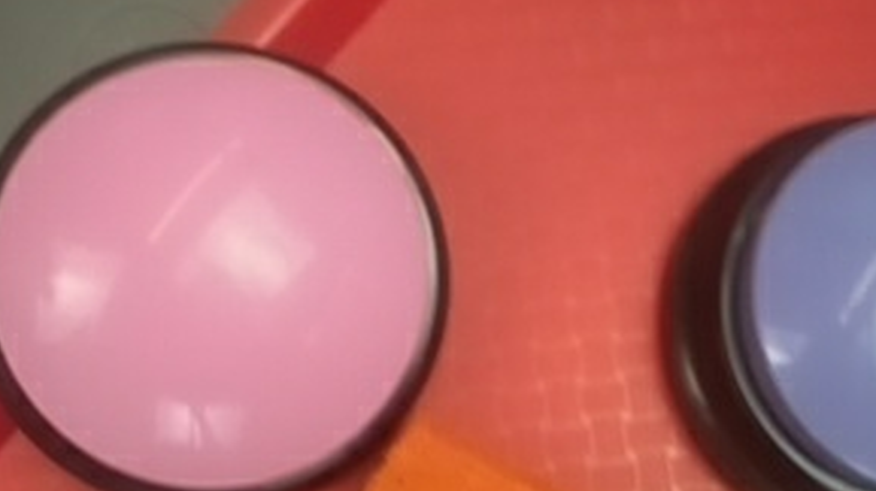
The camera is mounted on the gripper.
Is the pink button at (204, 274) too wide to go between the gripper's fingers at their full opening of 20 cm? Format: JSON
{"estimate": false}
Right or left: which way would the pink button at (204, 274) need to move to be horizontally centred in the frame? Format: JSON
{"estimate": "right"}
